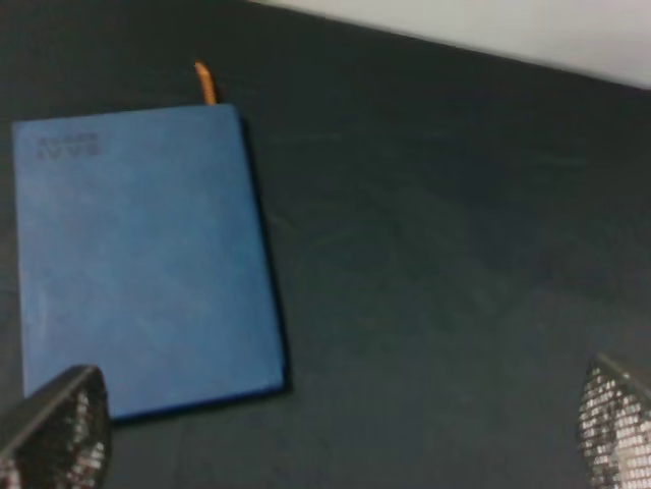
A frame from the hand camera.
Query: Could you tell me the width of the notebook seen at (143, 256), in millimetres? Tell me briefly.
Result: Something like 161 mm.
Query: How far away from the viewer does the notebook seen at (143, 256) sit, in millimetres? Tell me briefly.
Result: 417 mm, roughly.
